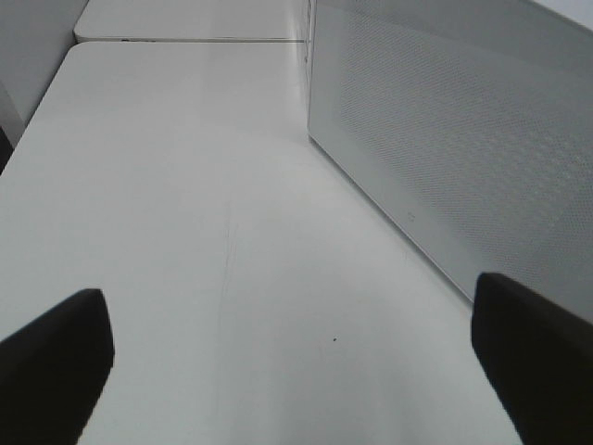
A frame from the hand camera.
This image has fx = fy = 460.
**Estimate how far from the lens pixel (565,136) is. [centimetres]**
27 centimetres from the camera.

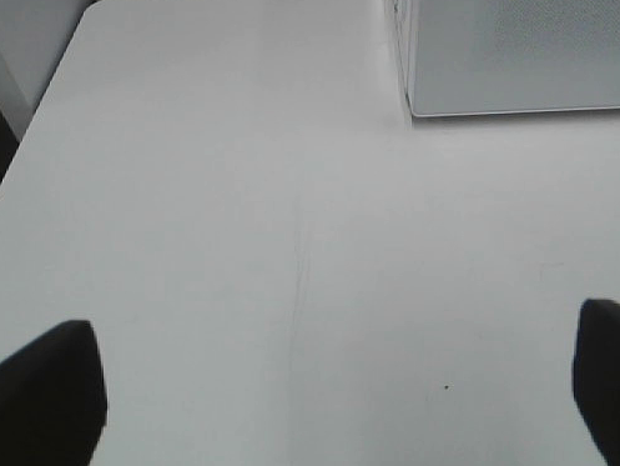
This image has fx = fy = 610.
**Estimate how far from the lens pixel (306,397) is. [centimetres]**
39 centimetres from the camera.

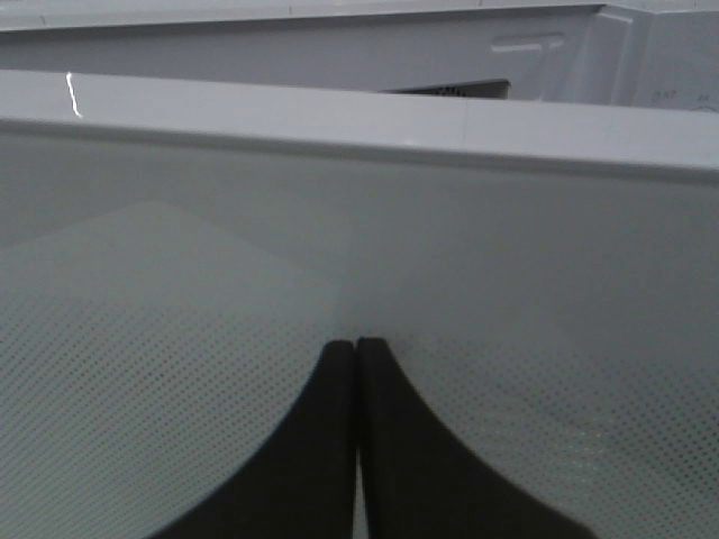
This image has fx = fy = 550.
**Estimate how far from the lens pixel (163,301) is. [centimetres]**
12 centimetres from the camera.

